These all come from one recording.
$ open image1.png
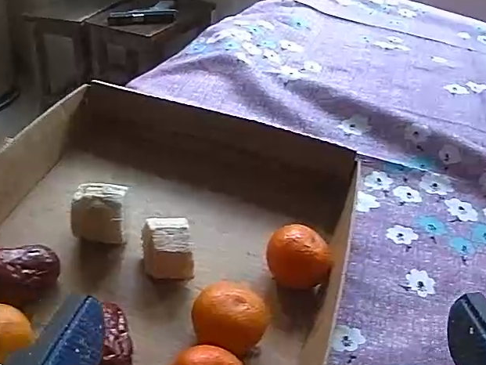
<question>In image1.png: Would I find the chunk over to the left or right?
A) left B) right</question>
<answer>A)</answer>
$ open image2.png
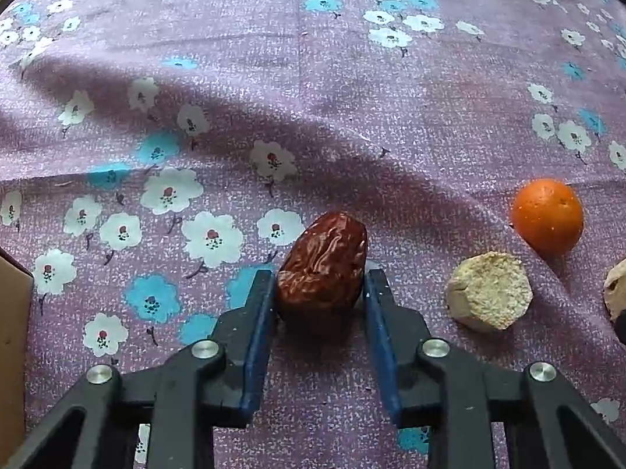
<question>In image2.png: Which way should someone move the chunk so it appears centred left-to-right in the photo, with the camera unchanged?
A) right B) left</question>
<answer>B)</answer>
